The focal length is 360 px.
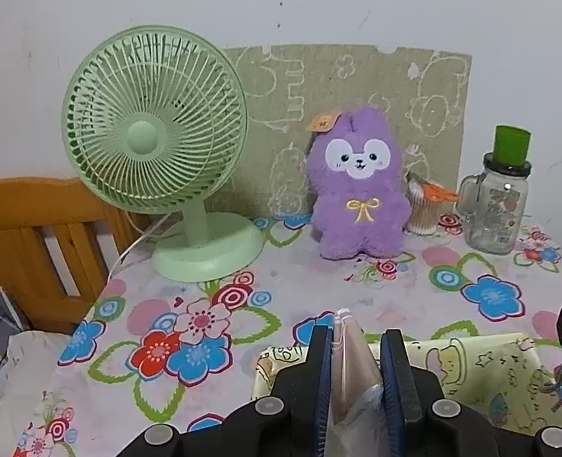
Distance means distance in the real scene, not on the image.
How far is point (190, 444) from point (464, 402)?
0.825ft

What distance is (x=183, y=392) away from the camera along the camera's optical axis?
320 mm

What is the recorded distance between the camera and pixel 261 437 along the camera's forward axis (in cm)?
7.0

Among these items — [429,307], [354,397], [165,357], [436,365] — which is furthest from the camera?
[429,307]

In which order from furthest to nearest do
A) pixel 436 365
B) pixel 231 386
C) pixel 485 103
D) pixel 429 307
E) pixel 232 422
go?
pixel 485 103 → pixel 429 307 → pixel 231 386 → pixel 436 365 → pixel 232 422

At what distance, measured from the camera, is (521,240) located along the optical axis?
49.1cm

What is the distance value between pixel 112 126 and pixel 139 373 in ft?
0.84

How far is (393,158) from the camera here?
485 mm

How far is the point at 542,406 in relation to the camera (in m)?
0.17

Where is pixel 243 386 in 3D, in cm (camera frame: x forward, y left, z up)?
(32.3, 4.0, -14.9)

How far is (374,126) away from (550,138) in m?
0.34

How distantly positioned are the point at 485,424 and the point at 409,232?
0.51 meters

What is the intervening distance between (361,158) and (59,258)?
676 mm

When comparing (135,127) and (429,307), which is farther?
(429,307)

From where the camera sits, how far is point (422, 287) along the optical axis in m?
0.42

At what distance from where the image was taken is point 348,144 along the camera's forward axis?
19.21 inches

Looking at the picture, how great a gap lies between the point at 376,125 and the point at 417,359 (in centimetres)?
37.5

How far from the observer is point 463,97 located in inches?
19.73

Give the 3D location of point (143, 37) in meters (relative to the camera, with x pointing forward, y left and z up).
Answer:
(0.307, 0.146, 0.187)

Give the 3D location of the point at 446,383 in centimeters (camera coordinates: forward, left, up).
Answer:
(22.9, -11.8, -11.6)

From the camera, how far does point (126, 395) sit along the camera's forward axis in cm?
31.7

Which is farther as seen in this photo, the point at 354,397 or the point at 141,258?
the point at 141,258

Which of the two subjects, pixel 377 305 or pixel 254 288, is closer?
pixel 377 305
